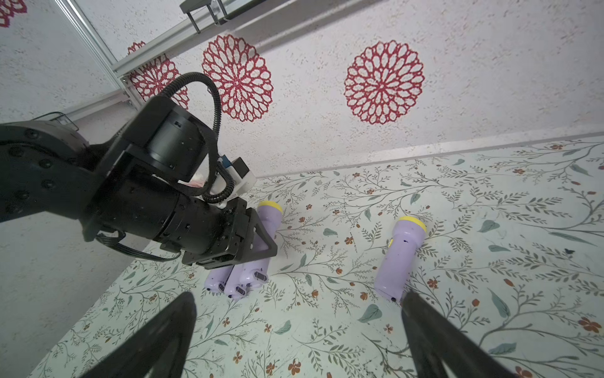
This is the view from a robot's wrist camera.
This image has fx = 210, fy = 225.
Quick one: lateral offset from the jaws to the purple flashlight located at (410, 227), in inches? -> 6.7 in right.
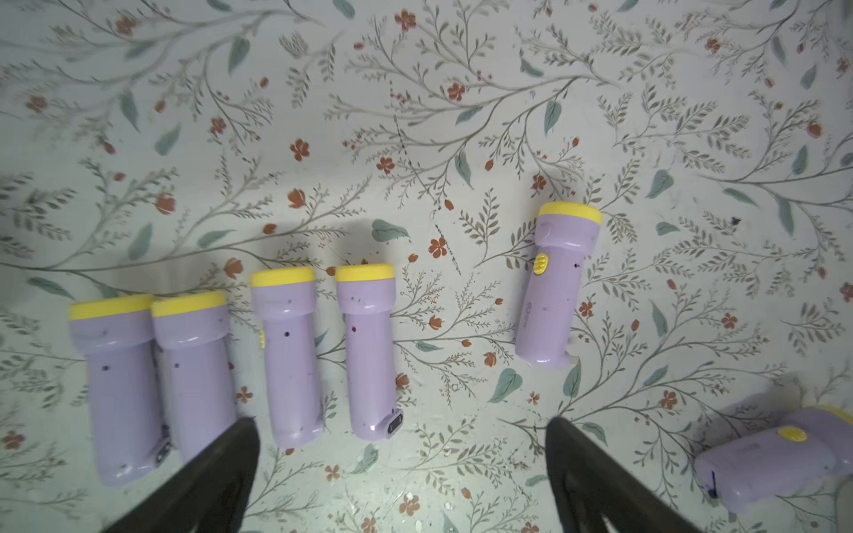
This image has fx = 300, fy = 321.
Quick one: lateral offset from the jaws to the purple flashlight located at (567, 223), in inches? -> 4.6 in right.
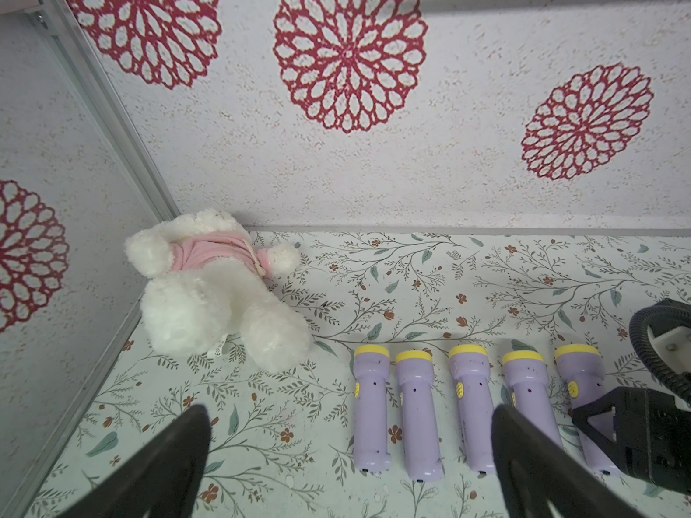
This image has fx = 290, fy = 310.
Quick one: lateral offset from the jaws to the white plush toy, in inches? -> 5.4 in left.
